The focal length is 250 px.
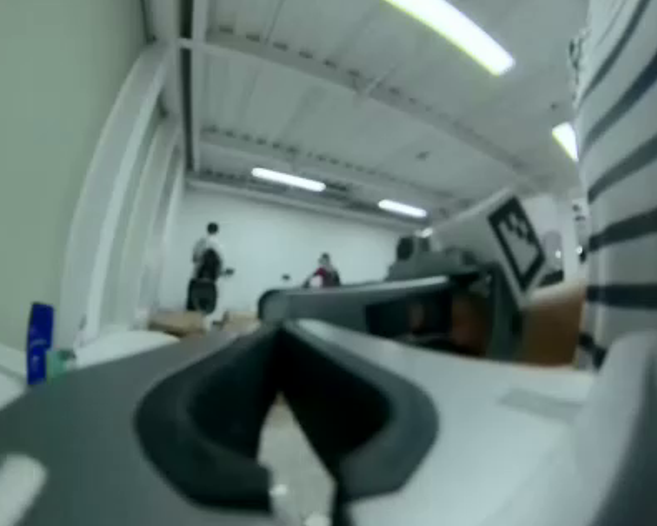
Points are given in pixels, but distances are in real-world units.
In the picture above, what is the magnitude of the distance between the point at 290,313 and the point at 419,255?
0.370 feet

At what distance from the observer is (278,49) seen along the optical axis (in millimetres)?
1538

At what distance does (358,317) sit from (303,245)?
486.9 cm

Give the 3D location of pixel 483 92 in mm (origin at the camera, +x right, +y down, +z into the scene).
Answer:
(1652, -1574, 2042)

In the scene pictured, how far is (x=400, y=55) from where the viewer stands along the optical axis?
5.463 feet

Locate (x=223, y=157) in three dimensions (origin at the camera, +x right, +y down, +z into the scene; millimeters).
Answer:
(-1607, -1618, 3414)

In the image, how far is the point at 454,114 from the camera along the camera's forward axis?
243.1 cm

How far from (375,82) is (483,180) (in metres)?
3.271

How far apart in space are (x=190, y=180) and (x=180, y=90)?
2.288 m

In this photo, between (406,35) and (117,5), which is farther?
(406,35)

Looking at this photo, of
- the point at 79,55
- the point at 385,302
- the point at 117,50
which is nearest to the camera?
the point at 385,302

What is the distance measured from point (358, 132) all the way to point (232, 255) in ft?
9.822

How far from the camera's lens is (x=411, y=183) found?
440.7 centimetres

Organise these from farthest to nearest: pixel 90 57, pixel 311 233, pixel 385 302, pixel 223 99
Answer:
pixel 311 233 > pixel 223 99 > pixel 90 57 > pixel 385 302

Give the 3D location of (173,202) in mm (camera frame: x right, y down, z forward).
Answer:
(-2160, -787, 3012)

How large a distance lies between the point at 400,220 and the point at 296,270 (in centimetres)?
239.8

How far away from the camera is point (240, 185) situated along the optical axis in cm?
409.8

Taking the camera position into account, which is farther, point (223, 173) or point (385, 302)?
point (223, 173)

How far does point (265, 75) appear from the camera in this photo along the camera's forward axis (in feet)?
6.146

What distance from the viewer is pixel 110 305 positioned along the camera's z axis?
1.681 metres

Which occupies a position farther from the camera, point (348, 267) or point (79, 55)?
point (348, 267)

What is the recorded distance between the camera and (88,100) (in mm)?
668

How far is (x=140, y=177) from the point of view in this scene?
5.935 ft
